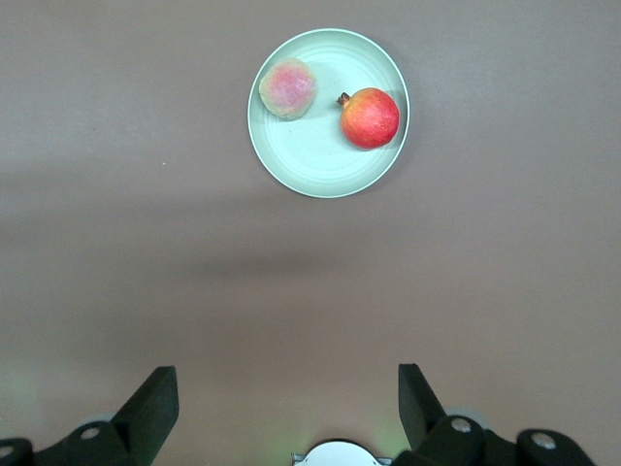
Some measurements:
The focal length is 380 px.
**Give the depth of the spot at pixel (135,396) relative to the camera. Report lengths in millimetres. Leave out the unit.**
123

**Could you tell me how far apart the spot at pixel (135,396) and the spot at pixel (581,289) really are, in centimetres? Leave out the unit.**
62.8

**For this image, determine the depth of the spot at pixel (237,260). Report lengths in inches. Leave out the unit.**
24.2

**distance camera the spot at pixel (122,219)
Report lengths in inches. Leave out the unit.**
24.6

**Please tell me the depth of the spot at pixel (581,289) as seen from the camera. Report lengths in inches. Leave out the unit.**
21.7

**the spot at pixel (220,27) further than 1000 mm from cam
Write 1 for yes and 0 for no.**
0

